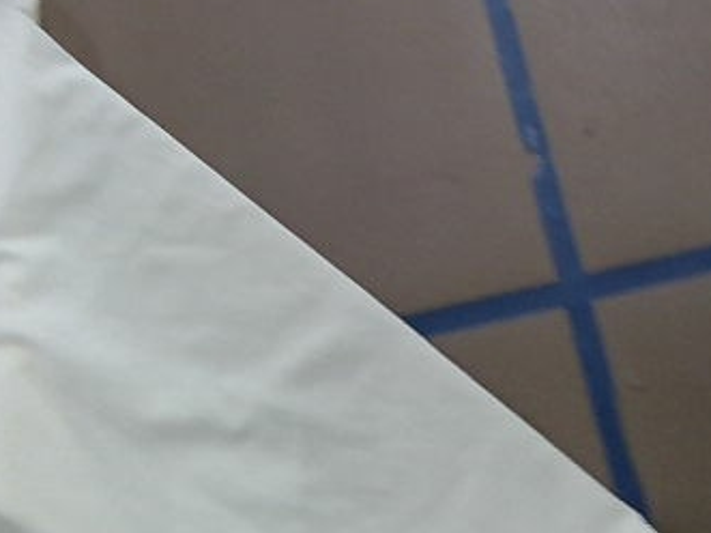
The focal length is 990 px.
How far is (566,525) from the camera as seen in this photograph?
1.133ft

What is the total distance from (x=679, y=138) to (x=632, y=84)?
28mm

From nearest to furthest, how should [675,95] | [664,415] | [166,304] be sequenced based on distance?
[664,415] < [675,95] < [166,304]

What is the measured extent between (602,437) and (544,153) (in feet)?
0.350

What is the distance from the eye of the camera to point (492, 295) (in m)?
0.369

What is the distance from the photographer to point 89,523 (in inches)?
14.90

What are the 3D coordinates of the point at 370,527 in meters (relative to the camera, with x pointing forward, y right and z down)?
(0.359, 0.005, 0.092)

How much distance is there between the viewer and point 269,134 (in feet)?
1.317

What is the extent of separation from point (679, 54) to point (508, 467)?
0.168 metres

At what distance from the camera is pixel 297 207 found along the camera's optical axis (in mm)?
393

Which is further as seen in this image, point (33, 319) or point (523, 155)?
point (33, 319)

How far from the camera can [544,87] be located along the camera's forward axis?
1.253 feet

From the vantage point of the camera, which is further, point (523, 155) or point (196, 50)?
point (196, 50)

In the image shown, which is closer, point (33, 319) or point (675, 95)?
point (675, 95)

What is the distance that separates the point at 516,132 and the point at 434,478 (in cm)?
13.3

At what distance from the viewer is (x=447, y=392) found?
1.192 feet

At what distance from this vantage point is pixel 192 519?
1.224ft

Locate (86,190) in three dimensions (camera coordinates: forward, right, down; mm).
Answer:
(412, -111, -32)

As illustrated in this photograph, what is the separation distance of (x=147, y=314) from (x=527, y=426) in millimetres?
153

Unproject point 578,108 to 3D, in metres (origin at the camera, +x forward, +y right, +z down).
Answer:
(0.377, 0.086, -0.061)

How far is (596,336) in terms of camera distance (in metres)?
0.358

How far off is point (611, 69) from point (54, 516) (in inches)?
10.66

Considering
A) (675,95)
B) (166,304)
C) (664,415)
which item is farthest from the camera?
(166,304)
